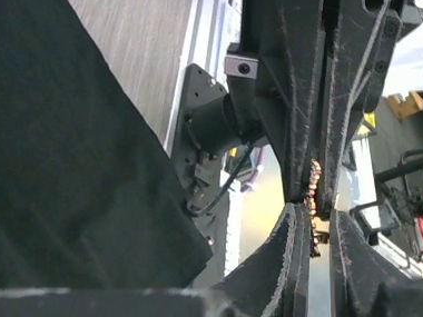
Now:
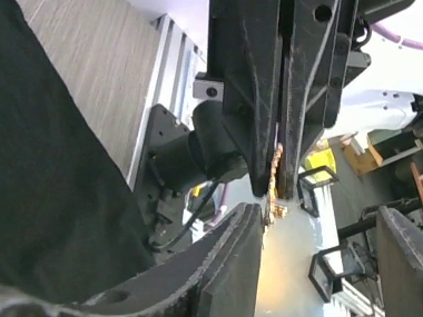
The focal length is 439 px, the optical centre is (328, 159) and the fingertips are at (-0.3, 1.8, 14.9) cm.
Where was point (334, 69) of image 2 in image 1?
[380, 53]
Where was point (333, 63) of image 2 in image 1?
[380, 47]
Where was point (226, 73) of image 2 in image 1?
[260, 53]
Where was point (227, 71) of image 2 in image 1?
[261, 51]
